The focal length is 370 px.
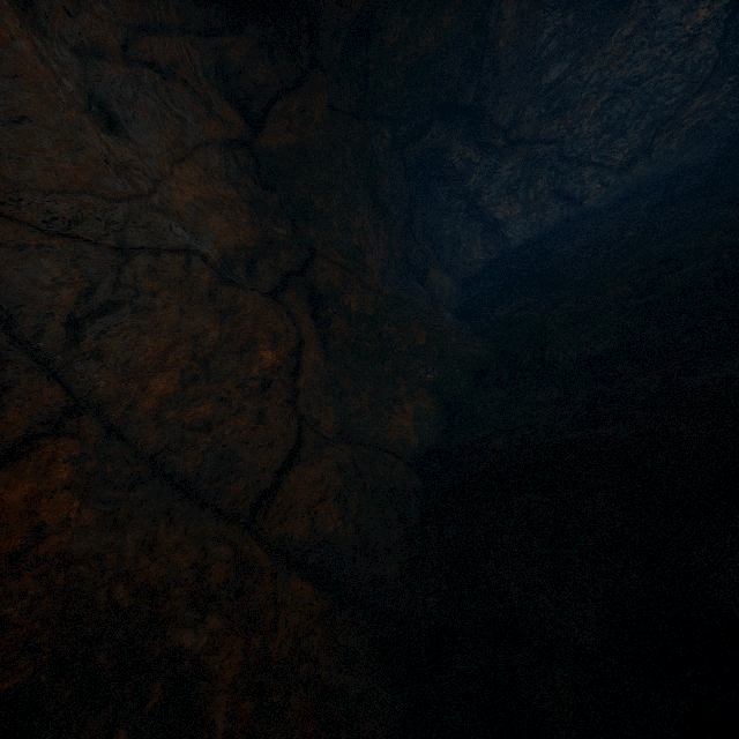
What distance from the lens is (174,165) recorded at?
3.39 metres

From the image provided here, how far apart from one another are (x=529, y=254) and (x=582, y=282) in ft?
8.72

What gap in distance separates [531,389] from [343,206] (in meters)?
4.01

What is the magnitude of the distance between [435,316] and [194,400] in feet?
15.0

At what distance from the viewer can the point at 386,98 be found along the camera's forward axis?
20.1 ft

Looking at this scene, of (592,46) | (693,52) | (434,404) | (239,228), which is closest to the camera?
(239,228)

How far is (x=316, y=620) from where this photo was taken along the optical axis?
2291mm

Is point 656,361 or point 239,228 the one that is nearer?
point 656,361

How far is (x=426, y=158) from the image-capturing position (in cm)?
814

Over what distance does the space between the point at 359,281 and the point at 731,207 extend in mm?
4451

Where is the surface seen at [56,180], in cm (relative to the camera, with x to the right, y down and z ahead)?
(-210, -127, 248)

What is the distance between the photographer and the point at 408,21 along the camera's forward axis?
5.33 m

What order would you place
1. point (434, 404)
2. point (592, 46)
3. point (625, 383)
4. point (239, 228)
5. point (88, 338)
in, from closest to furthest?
point (88, 338) → point (625, 383) → point (239, 228) → point (434, 404) → point (592, 46)

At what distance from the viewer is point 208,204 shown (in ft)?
12.1

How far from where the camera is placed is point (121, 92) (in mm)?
2906

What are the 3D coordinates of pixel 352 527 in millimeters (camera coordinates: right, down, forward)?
(-125, 1177, 2760)

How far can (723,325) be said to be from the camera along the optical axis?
2.97 m

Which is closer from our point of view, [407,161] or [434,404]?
[434,404]

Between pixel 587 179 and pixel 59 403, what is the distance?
9232mm

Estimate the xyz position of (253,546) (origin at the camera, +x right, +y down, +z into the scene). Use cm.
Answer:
(-76, 117, 243)

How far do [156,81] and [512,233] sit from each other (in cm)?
754

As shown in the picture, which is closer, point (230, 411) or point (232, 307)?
point (230, 411)

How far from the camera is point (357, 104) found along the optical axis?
5.89 meters
